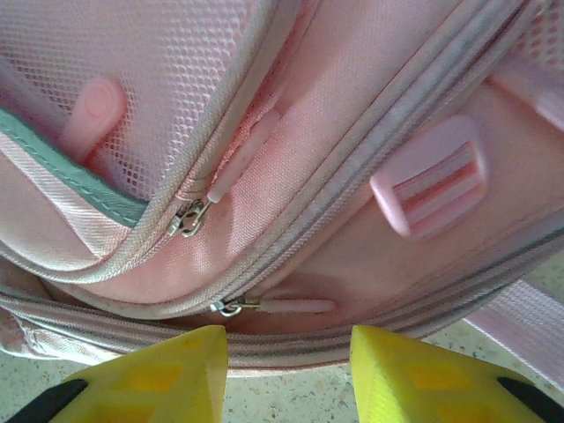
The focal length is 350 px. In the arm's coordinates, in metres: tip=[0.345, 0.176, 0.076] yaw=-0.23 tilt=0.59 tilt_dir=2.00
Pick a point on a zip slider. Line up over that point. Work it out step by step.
Zip slider: at (230, 308)
Where the gripper would land: (319, 314)
Offset right in the image ~ -0.028 m
Offset up in the image ~ 0.003 m
Image right, in the arm's axes = (cos(yaw), sin(yaw)) = (cos(-0.23), sin(-0.23)) = (0.974, -0.228)
Image up, in the arm's axes = (-sin(yaw), cos(yaw)) = (0.228, 0.974)
Move = offset right * image right + offset up * image up = -0.028 * (0.974, -0.228) + 0.003 * (0.228, 0.974) = (-0.027, 0.009) m
Target = tip + move = (0.345, 0.176) + (-0.027, 0.009) = (0.318, 0.185) m
Length of the move = sqrt((-0.027)**2 + 0.009**2) = 0.028 m
Lined up before the move (within 0.02 m)? 0.028 >= 0.02, so no
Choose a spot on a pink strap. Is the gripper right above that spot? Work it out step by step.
Pink strap: at (523, 319)
Where the gripper would land: (319, 314)
Offset right in the image ~ 0.068 m
Offset up in the image ~ -0.006 m
Image right, in the arm's axes = (cos(yaw), sin(yaw)) = (cos(-0.23), sin(-0.23)) = (0.974, -0.228)
Image up, in the arm's axes = (-sin(yaw), cos(yaw)) = (0.228, 0.974)
Move = offset right * image right + offset up * image up = 0.068 * (0.974, -0.228) + (-0.006) * (0.228, 0.974) = (0.065, -0.021) m
Target = tip + move = (0.345, 0.176) + (0.065, -0.021) = (0.410, 0.155) m
Length of the move = sqrt(0.065**2 + (-0.021)**2) = 0.068 m
Lined up (within 0.02 m)? 0.068 >= 0.02, so no
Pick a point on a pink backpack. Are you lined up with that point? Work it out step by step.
Pink backpack: at (195, 147)
Where the gripper would land: (319, 314)
Offset right in the image ~ -0.018 m
Offset up in the image ~ 0.052 m
Image right, in the arm's axes = (cos(yaw), sin(yaw)) = (cos(-0.23), sin(-0.23)) = (0.974, -0.228)
Image up, in the arm's axes = (-sin(yaw), cos(yaw)) = (0.228, 0.974)
Move = offset right * image right + offset up * image up = -0.018 * (0.974, -0.228) + 0.052 * (0.228, 0.974) = (-0.006, 0.055) m
Target = tip + move = (0.345, 0.176) + (-0.006, 0.055) = (0.339, 0.231) m
Length of the move = sqrt((-0.006)**2 + 0.055**2) = 0.055 m
Lined up (within 0.02 m)? 0.055 >= 0.02, so no
